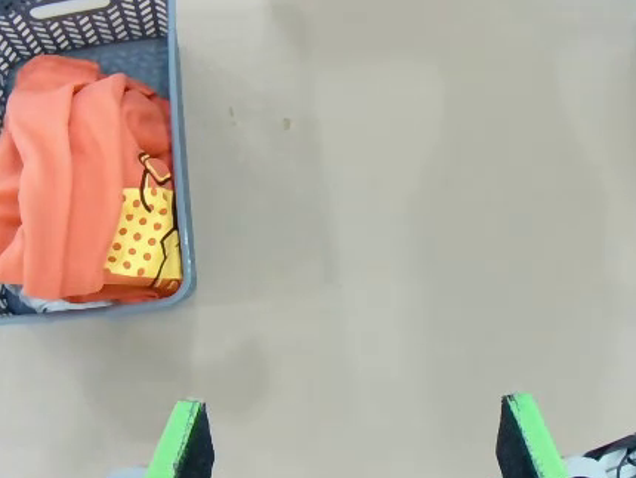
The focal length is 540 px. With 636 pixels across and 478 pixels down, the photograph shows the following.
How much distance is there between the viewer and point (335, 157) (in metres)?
0.543

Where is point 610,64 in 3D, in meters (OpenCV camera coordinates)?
(0.383, -0.231, 0.605)

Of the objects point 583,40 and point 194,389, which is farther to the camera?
point 583,40

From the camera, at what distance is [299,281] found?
1.710 feet

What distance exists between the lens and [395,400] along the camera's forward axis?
0.514m

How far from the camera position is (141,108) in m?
0.415

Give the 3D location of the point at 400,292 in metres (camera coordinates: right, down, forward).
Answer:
(0.082, 0.054, 0.530)

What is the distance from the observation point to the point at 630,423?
1.763 ft

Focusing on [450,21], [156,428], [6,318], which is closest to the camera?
[6,318]

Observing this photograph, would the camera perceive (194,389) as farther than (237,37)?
No

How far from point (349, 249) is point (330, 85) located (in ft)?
0.582

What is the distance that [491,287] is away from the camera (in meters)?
0.541

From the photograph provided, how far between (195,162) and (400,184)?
0.210 m

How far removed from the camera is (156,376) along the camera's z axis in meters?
0.493

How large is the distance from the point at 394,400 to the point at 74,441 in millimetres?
327

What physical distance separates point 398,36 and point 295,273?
29.2 centimetres

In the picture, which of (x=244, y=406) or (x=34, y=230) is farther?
(x=244, y=406)

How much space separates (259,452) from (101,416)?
0.161 meters

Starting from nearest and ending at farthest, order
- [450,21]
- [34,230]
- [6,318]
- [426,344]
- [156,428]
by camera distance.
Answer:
[34,230]
[6,318]
[156,428]
[426,344]
[450,21]

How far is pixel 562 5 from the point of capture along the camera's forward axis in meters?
0.610

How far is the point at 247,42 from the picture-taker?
553 millimetres

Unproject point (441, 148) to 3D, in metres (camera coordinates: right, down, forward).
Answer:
(0.132, -0.097, 0.558)

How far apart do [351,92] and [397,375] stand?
0.979 feet
